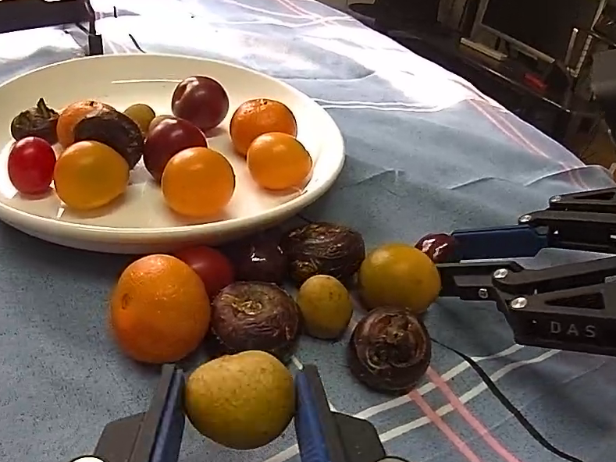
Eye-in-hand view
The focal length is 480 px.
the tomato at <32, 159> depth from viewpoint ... 0.250m
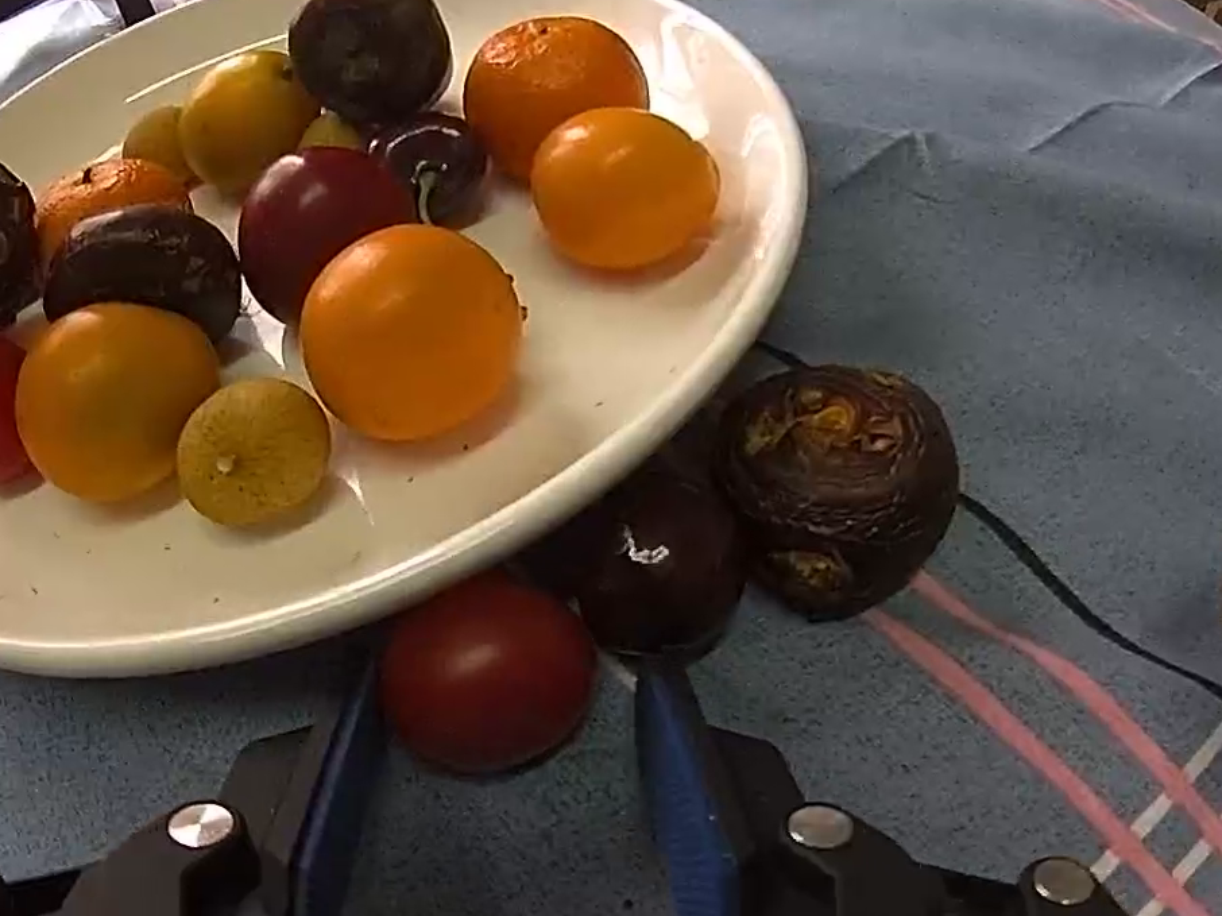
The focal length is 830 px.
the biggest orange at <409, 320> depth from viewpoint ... 0.135m
